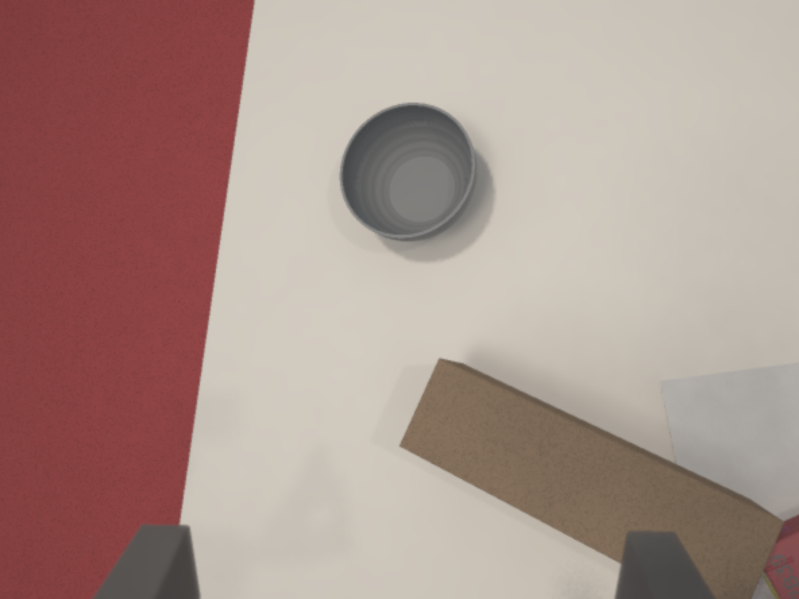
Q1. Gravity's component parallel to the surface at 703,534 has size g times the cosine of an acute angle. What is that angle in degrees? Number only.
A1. 90

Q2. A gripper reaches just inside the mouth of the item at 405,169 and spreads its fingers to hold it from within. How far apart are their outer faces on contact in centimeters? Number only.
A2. 8.4

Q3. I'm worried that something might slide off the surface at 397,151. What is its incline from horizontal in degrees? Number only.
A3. 46

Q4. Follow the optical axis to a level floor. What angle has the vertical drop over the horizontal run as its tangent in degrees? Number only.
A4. 72

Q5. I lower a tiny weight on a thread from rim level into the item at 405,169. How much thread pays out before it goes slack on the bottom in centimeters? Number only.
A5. 4.1

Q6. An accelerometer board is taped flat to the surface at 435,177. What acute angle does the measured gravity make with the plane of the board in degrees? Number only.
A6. 90

